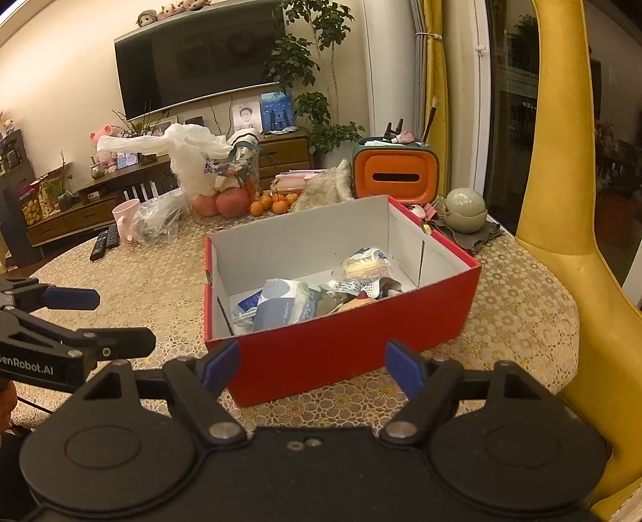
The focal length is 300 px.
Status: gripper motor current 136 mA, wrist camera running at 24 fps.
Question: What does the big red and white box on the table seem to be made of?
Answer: It seems to be made of cardboard.

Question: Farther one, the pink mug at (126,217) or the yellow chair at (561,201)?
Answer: The pink mug.

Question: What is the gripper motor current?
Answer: 136 mA

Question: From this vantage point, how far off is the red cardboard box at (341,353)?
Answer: Approx. 28.0 cm.

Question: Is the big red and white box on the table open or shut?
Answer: It is open, with its contents showing.

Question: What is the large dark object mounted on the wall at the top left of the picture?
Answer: It is a flat-screen television.

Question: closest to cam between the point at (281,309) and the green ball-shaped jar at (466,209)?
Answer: The point at (281,309).

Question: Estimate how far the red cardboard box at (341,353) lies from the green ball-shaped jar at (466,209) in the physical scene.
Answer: Approx. 39.0 cm.

